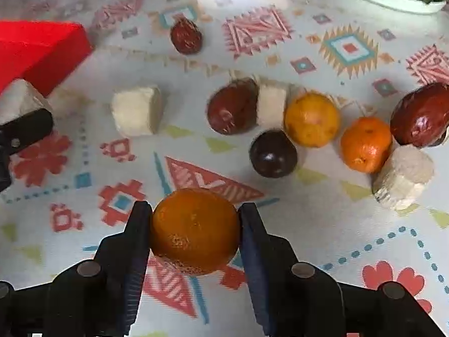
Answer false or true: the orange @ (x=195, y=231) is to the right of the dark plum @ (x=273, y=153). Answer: False.
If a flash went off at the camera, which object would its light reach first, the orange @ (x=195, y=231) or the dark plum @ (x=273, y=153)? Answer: The orange.
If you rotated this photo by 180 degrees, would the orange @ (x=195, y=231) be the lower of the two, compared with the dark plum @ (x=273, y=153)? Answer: No.
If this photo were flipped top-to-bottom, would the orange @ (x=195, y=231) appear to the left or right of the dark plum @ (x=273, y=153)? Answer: Left.
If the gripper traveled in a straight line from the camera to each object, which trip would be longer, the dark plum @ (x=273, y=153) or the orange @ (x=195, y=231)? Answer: The dark plum.
